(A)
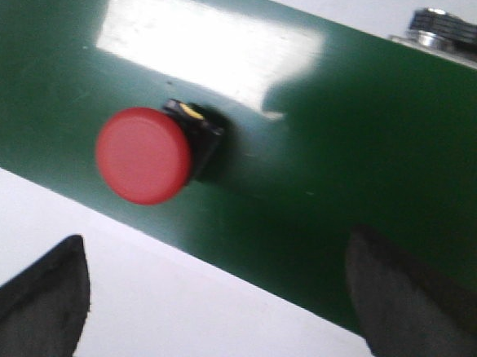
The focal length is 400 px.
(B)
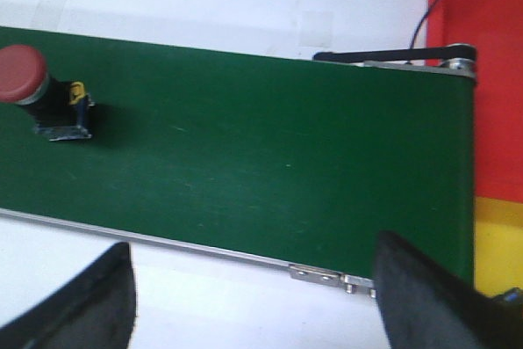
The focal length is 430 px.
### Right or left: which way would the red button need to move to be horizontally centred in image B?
right

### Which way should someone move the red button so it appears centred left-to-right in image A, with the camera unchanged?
right

